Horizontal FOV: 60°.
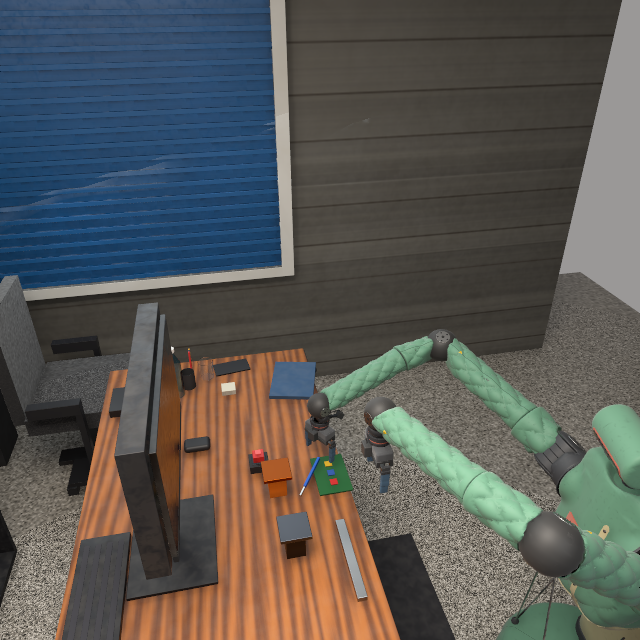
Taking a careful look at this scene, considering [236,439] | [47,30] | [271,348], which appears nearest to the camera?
[236,439]

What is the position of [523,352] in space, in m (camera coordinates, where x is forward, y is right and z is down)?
(4.013, 1.474, 0.235)

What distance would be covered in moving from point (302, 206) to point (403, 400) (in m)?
1.379

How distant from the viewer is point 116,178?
281.8 centimetres

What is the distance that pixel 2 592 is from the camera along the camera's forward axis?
94.09 inches

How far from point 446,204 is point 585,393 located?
1.537 m

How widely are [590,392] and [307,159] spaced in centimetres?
234.2

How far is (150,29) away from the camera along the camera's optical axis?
2.516 metres

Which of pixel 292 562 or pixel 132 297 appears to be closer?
pixel 292 562

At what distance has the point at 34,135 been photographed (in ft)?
8.632

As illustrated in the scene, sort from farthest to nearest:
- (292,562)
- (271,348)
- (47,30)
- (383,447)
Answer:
1. (271,348)
2. (47,30)
3. (292,562)
4. (383,447)

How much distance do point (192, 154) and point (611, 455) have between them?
7.590 feet

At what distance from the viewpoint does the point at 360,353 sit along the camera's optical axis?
375.1 centimetres

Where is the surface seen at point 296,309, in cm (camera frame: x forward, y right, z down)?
(348.0, -14.8, -6.6)

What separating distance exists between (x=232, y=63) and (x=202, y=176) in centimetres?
57.2

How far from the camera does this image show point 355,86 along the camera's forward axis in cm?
289.3

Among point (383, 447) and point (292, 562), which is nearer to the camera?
point (383, 447)

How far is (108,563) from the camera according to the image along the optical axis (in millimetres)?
1665

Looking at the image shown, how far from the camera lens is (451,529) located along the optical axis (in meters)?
2.683

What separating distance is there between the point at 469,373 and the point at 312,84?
177.1cm

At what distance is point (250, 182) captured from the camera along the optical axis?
9.736 ft

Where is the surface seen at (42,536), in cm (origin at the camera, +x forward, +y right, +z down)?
(266.6, -133.5, 104.1)

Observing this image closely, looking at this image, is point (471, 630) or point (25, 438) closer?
point (471, 630)
